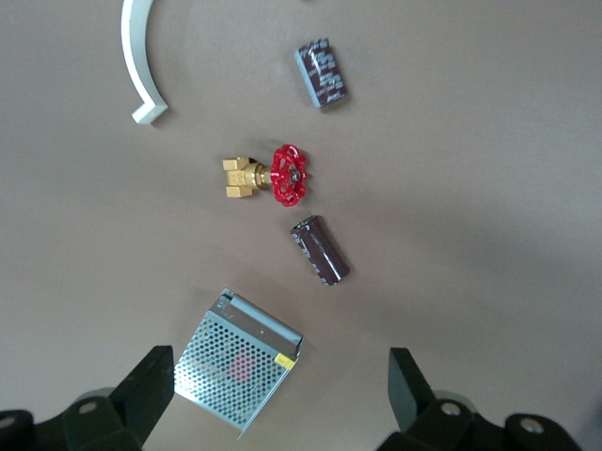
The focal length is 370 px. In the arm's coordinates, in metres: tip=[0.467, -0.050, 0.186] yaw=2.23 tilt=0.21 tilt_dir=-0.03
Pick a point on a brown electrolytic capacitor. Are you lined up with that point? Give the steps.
Brown electrolytic capacitor: at (308, 234)
Going straight down, the gripper lands at: (318, 251)
Error right in the image ≈ -0.010 m
Error up in the image ≈ 0.015 m
Image right, in the arm's axes = (cos(yaw), sin(yaw)) = (cos(2.23), sin(2.23)) = (-0.612, 0.790)
Image up, in the arm's axes = (-sin(yaw), cos(yaw)) = (-0.790, -0.612)
Move = error right · image right + error up · image up = -0.010 · (-0.612, 0.790) + 0.015 · (-0.790, -0.612) = (-0.006, -0.017) m
New position = tip + move = (0.467, -0.050) + (-0.006, -0.017) = (0.461, -0.067) m
Length of the move = √((-0.006)² + (-0.017)²) = 0.018 m
Lined up (within 0.02 m)? 0.018 < 0.02, so yes
